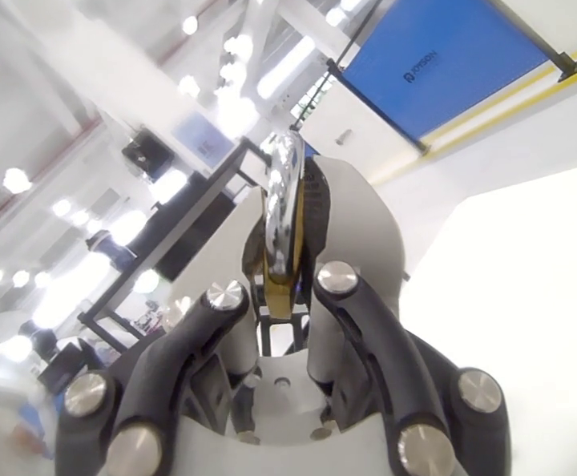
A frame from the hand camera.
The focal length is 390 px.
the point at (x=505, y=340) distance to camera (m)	0.43
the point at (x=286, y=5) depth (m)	5.52
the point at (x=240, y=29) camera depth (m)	5.80
